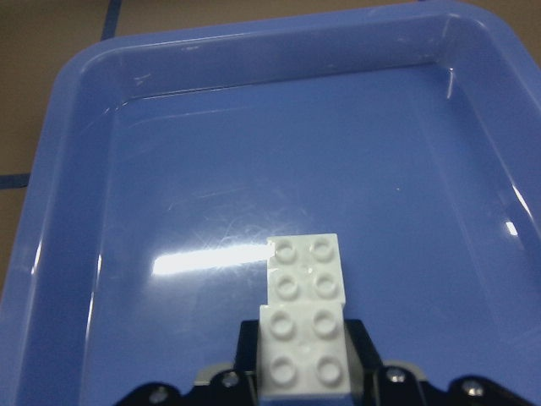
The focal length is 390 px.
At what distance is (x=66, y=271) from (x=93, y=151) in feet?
0.243

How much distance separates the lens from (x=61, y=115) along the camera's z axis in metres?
0.211

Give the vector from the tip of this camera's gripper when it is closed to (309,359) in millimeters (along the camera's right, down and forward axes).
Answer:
(2, -2, -20)

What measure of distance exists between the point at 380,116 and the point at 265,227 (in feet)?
0.328

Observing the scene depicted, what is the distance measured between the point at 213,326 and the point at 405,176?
0.126 m

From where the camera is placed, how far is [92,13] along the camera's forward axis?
0.304m

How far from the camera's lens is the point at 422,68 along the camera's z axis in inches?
9.96

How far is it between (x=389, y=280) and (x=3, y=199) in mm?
211

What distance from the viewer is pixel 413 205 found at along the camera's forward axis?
20.3cm

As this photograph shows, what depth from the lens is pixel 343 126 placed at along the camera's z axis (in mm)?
232

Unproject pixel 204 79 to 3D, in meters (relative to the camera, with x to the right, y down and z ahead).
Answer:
(-0.043, -0.078, 0.248)

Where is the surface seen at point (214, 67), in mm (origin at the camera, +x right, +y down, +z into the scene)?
(-36, -84, 244)

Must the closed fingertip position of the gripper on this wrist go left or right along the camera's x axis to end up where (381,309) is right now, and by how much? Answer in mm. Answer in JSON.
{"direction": "right", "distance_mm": 37}

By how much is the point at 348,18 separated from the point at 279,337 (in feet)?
0.624

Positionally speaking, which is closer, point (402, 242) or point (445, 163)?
point (402, 242)

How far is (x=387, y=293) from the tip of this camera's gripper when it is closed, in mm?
49

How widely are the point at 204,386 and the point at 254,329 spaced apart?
39 millimetres

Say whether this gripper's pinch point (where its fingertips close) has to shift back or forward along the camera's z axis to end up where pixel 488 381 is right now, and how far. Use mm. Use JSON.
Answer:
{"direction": "back", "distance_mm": 55}

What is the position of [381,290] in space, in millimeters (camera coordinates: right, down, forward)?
(50, 40, 181)

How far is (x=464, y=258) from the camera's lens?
18.7cm

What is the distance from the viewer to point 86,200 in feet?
0.674

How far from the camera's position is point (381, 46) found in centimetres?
24.5

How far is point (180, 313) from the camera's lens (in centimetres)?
18.1

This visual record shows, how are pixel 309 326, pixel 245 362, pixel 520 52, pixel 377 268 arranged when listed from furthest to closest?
pixel 520 52
pixel 377 268
pixel 309 326
pixel 245 362

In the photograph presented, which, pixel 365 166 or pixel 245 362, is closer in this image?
pixel 245 362

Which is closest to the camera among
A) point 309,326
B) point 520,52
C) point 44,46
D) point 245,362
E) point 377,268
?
point 245,362

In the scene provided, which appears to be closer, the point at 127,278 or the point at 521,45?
the point at 127,278
